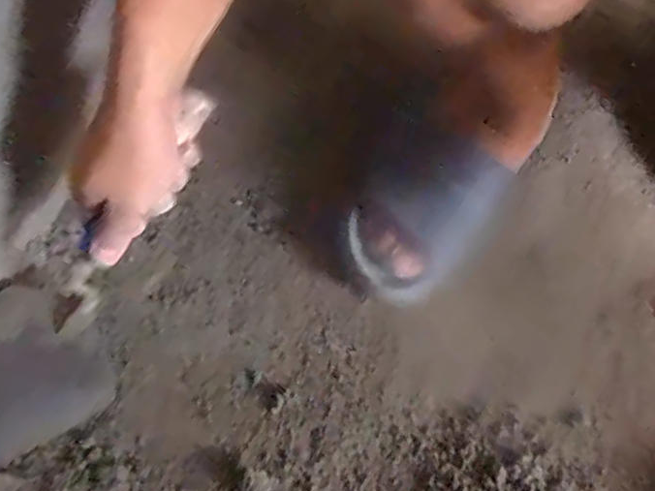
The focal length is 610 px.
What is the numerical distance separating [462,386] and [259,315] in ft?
0.608

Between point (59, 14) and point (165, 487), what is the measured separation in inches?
14.51

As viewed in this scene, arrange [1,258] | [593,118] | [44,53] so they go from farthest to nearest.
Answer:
[593,118] > [1,258] > [44,53]

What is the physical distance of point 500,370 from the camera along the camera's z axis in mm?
520

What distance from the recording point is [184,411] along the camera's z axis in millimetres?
518

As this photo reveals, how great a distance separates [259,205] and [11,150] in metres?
0.208

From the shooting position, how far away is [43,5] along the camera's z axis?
46.0 cm

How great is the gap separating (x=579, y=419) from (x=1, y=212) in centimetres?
49.7

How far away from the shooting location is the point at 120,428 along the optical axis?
510 millimetres

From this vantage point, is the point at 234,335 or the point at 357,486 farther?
the point at 234,335

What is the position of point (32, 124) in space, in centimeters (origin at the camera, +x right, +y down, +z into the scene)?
(-23.3, -9.8, 50.7)

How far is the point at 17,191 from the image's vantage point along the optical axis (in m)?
0.522

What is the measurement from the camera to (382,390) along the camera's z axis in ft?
1.693

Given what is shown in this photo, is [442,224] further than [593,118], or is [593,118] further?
[593,118]

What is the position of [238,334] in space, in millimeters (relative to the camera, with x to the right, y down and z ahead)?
(-73, 75, 545)

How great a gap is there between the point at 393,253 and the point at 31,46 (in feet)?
1.068

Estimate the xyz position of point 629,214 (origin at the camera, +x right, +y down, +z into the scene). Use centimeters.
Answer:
(29.8, -3.0, 57.5)

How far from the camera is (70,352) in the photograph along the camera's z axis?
0.519 m

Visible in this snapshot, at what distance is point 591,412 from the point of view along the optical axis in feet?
1.634

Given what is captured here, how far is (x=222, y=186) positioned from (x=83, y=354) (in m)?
0.189

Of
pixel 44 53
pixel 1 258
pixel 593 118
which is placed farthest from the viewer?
pixel 593 118

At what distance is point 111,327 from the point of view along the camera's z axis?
536mm
